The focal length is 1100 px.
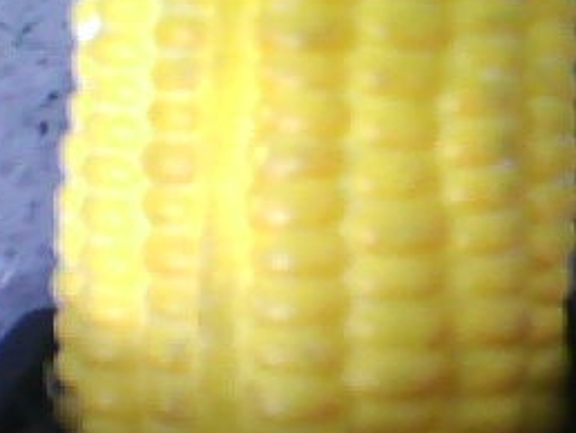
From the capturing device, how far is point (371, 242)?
8.7cm

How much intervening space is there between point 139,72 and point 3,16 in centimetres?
7.5

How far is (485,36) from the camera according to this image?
0.090 m

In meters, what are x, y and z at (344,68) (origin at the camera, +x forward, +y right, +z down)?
(0.086, 0.005, -0.012)

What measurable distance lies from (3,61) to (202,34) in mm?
79

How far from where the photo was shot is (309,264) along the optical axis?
0.086m

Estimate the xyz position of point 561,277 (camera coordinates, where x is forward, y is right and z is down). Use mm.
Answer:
(98, 24, 5)

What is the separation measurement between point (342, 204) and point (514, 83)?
18 mm

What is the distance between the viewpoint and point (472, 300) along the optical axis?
90 mm

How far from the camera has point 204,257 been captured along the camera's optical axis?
8.8 centimetres

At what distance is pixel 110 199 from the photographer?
0.092m

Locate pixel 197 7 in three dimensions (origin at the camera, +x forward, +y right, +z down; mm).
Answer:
(88, -7, -17)

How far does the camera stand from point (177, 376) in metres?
0.089

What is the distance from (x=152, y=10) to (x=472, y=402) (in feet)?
0.135

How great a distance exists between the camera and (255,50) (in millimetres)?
86

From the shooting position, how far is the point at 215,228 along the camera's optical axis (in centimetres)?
8.8
